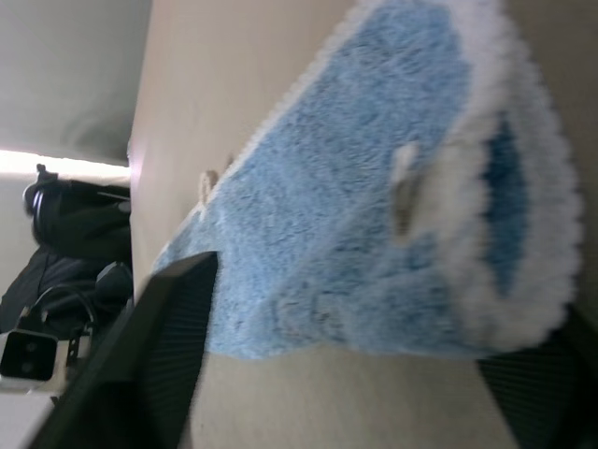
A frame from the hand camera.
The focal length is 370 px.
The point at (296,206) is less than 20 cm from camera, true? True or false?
true
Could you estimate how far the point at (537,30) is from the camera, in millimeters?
84 mm
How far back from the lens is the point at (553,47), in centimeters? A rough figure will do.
8 cm
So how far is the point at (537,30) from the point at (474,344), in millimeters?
73 mm
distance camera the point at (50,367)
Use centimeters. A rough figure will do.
31 cm
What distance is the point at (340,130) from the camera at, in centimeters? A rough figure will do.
12 cm
